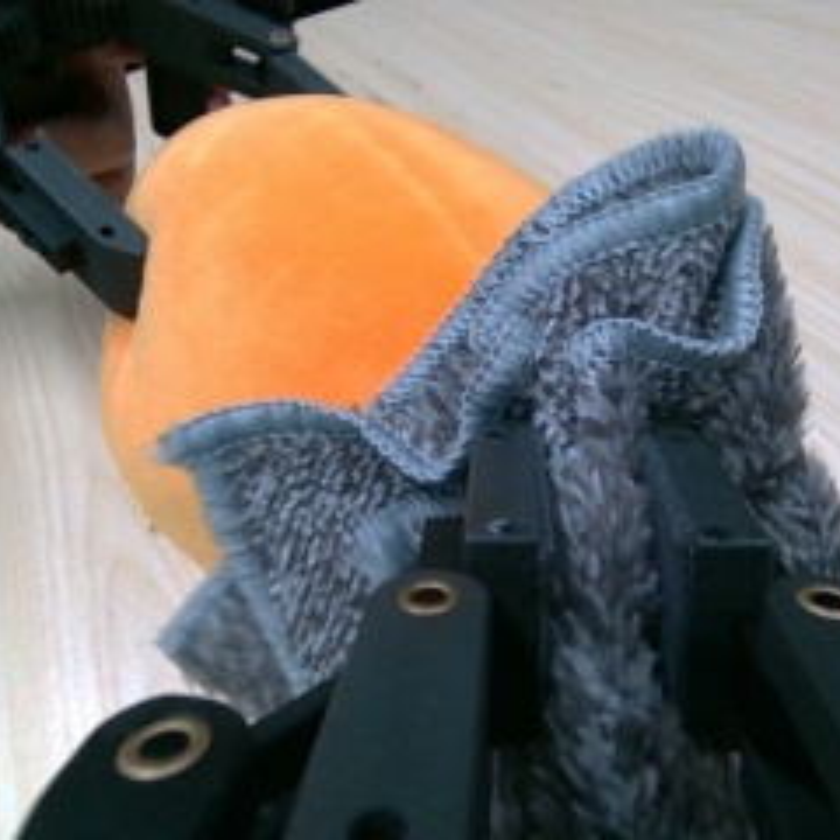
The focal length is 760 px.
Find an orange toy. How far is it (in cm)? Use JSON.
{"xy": [323, 215], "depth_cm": 14.1}
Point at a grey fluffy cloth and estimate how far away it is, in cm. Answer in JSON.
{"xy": [617, 330], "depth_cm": 9.1}
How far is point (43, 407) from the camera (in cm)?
26.7
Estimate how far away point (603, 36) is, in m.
0.455
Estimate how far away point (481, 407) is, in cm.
9.3
